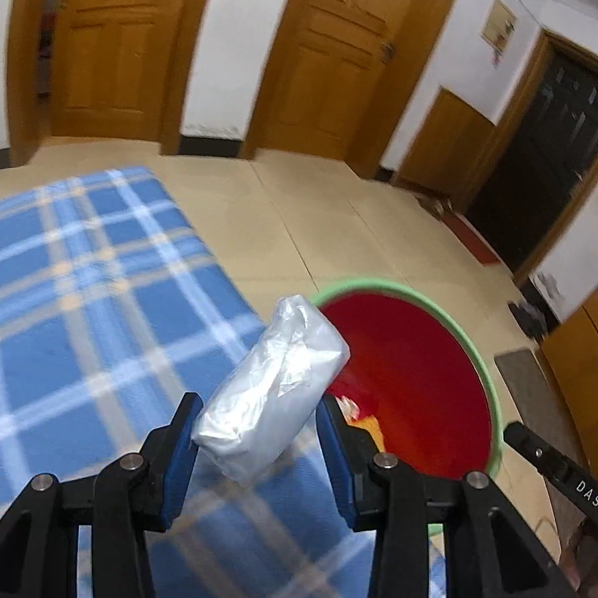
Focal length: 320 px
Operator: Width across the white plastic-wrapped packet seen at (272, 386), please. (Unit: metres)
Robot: 0.03 m
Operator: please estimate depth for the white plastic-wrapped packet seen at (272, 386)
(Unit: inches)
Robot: 4 in
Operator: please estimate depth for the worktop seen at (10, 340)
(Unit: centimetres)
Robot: 16 cm
